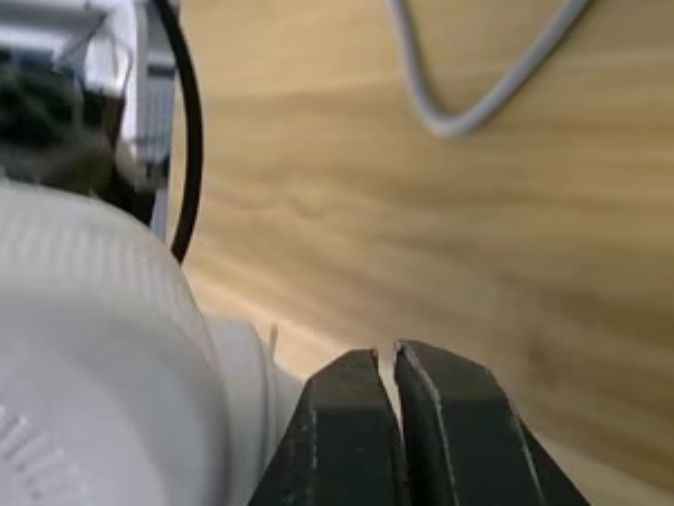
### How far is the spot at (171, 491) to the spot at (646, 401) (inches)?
About 10.0 inches, straight-line.

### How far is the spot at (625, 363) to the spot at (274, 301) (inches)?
About 12.5 inches, straight-line.

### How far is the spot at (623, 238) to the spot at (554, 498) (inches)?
About 10.5 inches, straight-line.

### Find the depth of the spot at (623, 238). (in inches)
The depth is 12.6 inches.

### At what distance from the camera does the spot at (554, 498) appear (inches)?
Depth: 2.8 inches.

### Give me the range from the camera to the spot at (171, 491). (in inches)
It's about 3.4 inches away.

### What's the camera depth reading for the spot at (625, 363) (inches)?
Around 12.4 inches.

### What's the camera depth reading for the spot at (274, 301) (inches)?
About 23.6 inches.

